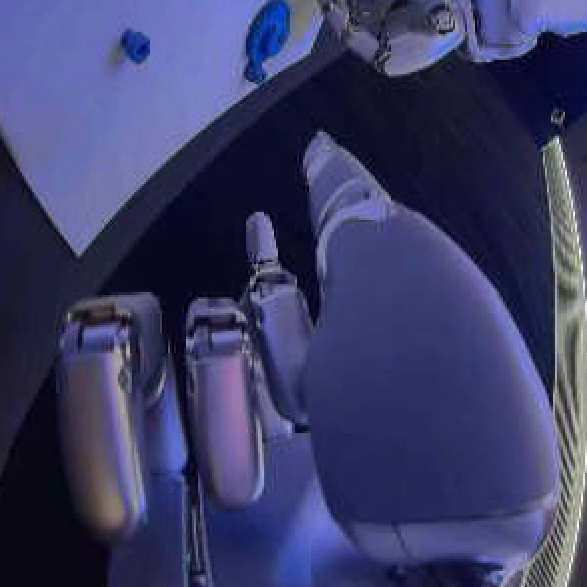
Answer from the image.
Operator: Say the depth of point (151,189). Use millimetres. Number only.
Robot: 262
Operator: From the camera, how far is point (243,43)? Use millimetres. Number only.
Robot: 217
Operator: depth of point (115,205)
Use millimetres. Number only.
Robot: 210
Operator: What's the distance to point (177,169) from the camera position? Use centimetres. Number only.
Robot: 29.0
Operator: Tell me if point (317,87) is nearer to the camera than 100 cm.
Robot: Yes
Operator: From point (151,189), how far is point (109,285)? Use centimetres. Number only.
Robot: 10.5
